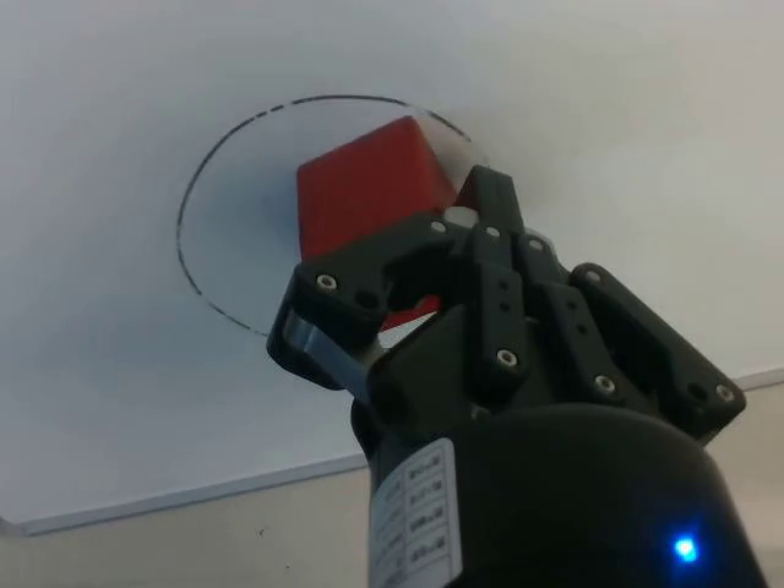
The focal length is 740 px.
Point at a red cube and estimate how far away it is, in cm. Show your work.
Position in the image: (368, 189)
Opposite edges: (299, 209), (436, 159)
Apparent span = √((436 − 299)² + (209 − 159)²) = 146 px
True span ≈ 5.2 cm
Distance from the camera = focal length × true span / apparent span = 740 × 5.2 / 146 = 26.4 cm
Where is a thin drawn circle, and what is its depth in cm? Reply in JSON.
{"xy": [233, 207], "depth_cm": 29.3}
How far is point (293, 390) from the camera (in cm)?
39.9
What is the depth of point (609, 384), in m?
0.14
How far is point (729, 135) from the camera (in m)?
0.29
